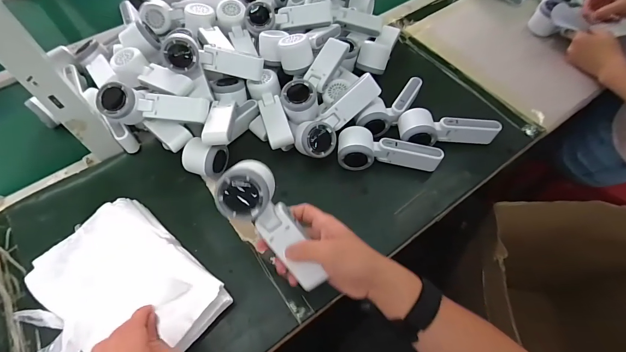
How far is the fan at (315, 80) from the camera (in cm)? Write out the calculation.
Endpoints: (334, 38), (291, 121)
Physical span: about 16.2 cm
Span in pixels = sqrt((334 - 291)^2 + (121 - 38)^2) = 93 px
Focal length: about 320 px
Distance = focal length * physical span / span in pixels = 320 * 16.2 / 93 = 55.7 cm
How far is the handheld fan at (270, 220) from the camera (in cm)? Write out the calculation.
Endpoints: (237, 162), (308, 291)
Physical span: about 16.8 cm
Span in pixels = sqrt((308 - 237)^2 + (291 - 162)^2) = 147 px
Distance = focal length * physical span / span in pixels = 320 * 16.8 / 147 = 36.6 cm
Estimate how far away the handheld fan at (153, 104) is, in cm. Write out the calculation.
Endpoints: (95, 97), (206, 118)
Physical span: about 17.7 cm
Span in pixels = sqrt((206 - 95)^2 + (118 - 97)^2) = 113 px
Distance = focal length * physical span / span in pixels = 320 * 17.7 / 113 = 50.1 cm
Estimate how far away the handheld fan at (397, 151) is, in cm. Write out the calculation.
Endpoints: (337, 150), (443, 152)
Physical span: about 17.7 cm
Span in pixels = sqrt((443 - 337)^2 + (152 - 150)^2) = 106 px
Distance = focal length * physical span / span in pixels = 320 * 17.7 / 106 = 53.4 cm
